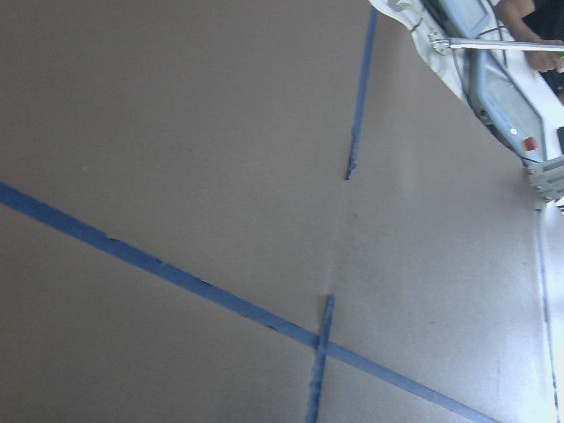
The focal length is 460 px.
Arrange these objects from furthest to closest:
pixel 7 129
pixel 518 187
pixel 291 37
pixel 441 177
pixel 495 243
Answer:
pixel 518 187 > pixel 495 243 > pixel 441 177 > pixel 291 37 > pixel 7 129

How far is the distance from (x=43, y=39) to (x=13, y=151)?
7.0cm

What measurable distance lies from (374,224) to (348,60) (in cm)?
15.9

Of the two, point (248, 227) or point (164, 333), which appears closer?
point (164, 333)

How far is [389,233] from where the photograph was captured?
1.304 ft

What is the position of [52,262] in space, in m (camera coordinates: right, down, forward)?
(-0.111, 0.025, 0.226)

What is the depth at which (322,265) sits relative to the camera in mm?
336

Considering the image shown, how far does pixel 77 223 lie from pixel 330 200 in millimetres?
189

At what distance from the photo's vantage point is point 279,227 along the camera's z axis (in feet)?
1.055

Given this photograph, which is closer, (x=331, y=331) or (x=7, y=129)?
(x=7, y=129)

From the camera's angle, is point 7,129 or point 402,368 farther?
point 402,368

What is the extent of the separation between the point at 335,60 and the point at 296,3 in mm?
59

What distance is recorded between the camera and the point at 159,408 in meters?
0.235

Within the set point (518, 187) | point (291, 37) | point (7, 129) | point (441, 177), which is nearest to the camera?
point (7, 129)

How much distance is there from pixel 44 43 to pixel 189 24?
10.3 centimetres

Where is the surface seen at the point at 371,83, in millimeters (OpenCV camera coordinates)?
(86, -123, 447)

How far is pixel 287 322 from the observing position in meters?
0.301

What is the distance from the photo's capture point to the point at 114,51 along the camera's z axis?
283 mm

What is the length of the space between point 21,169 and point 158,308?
0.321 feet

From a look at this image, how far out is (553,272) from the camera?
61.5cm

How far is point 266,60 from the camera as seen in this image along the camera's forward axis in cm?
36.4

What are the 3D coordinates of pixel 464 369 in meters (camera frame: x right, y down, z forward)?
(0.165, 0.143, 0.415)

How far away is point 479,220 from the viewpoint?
1.712 feet
